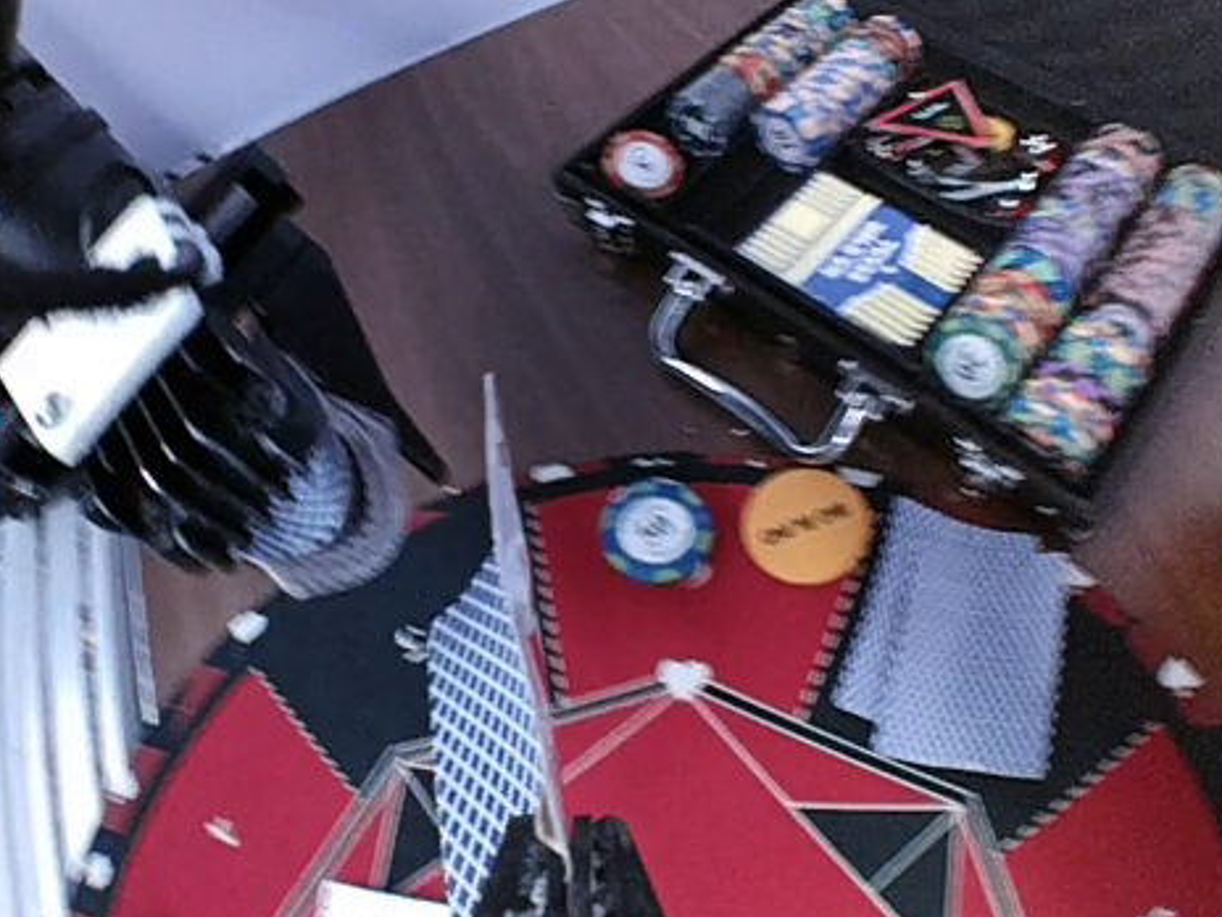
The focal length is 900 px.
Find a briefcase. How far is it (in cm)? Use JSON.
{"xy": [973, 169], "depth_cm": 39.3}
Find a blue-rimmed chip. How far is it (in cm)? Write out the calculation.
Position in the image: (657, 523)
Edges: (601, 532), (715, 532)
Apparent size = 715 − 601 = 114 px
True size ≈ 4.2 cm
Depth = focal length × true size / apparent size = 900 × 4.2 / 114 = 33.2 cm
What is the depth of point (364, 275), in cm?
47.6
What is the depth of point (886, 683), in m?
0.29
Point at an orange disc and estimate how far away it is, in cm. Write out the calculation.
Position in the image: (809, 525)
Edges: (741, 527), (873, 527)
Apparent size = 873 − 741 = 132 px
True size ≈ 5.2 cm
Depth = focal length × true size / apparent size = 900 × 5.2 / 132 = 35.5 cm
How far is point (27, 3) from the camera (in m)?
0.51
